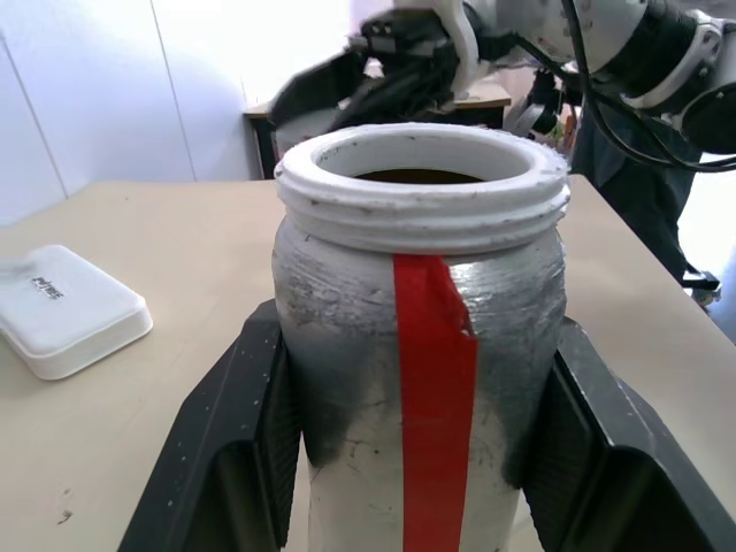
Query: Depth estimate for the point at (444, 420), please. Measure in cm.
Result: 6.2 cm
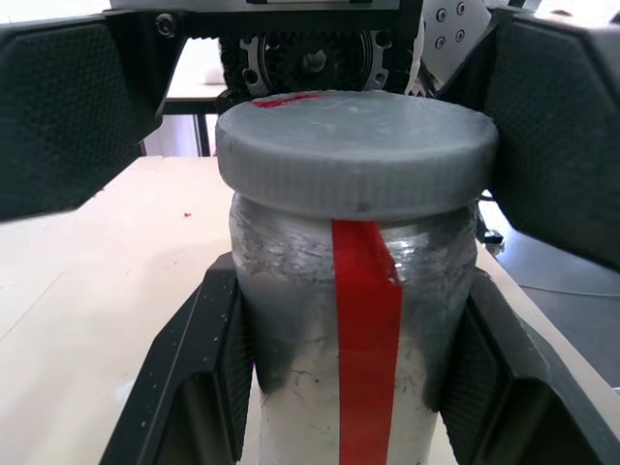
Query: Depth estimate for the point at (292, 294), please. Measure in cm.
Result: 6.1 cm
